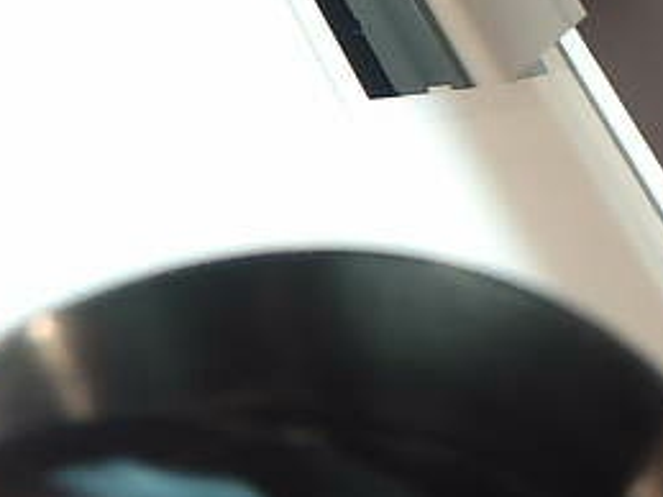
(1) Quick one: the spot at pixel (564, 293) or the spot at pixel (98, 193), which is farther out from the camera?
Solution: The spot at pixel (564, 293).
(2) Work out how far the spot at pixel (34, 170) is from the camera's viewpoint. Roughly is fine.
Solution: 16 inches.
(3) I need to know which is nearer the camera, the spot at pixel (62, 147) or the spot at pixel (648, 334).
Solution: The spot at pixel (62, 147).
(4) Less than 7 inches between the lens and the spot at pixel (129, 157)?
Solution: Nope.
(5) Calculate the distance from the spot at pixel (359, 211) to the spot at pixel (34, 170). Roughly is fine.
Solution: 5 inches.
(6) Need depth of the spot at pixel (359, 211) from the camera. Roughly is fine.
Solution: 19 inches.
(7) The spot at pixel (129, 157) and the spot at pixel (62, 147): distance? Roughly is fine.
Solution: 1 inch.
